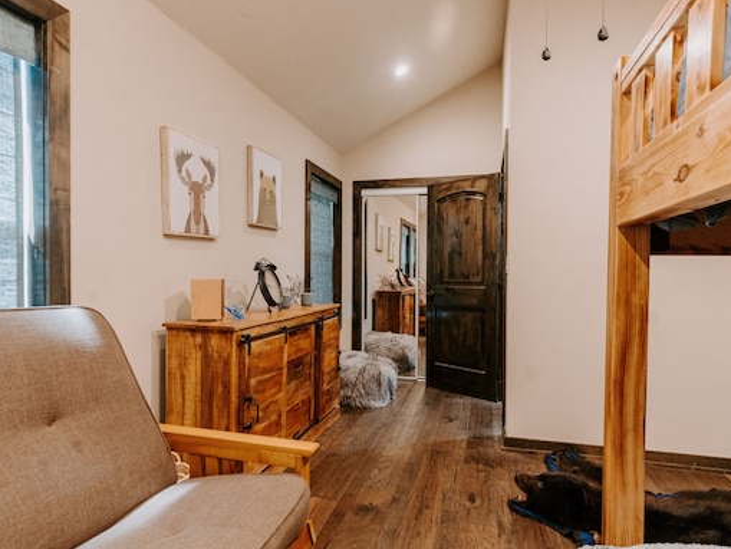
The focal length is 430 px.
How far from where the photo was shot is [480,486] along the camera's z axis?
6.98 ft

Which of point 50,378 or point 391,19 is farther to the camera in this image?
point 391,19

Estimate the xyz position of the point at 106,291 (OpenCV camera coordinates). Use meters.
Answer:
(-1.06, 0.07, 1.79)

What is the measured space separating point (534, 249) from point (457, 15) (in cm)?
184

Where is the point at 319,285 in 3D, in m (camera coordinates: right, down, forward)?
(-0.44, 0.11, 4.16)

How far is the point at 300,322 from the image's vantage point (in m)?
2.61

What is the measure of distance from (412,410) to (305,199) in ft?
6.51

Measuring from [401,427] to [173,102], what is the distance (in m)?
2.42

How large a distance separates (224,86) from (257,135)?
43 cm

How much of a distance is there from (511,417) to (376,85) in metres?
2.78

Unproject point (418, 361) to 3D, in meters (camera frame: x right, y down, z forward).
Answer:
(0.61, 0.98, 4.76)

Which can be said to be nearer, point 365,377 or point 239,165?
point 239,165

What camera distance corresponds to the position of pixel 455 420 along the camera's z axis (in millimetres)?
3136

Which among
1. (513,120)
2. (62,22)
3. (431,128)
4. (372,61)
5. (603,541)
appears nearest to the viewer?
(603,541)

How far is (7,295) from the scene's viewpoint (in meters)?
1.54

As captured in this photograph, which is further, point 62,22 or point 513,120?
point 513,120

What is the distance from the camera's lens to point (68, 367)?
3.90 feet

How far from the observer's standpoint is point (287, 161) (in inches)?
134

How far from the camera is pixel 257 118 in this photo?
296cm

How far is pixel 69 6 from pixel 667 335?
10.6 feet

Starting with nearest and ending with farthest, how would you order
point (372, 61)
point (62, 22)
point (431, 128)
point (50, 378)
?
point (50, 378) → point (62, 22) → point (372, 61) → point (431, 128)

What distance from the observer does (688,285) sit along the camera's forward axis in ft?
7.70

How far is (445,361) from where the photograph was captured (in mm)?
3927
